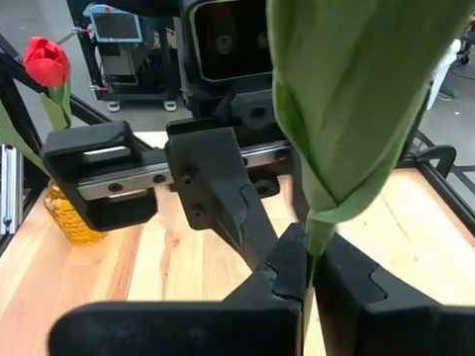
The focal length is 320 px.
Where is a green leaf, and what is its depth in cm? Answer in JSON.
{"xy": [54, 112], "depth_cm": 31.4}
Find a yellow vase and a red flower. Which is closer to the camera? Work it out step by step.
Yellow vase: pixel (80, 235), depth: about 45.8 cm
Red flower: pixel (46, 60), depth: about 25.6 cm
Compare the depths: 25.6 < 45.8
Closer to the camera: red flower
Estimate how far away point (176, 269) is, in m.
0.447
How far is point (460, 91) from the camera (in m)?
3.435
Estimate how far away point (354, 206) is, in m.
0.079
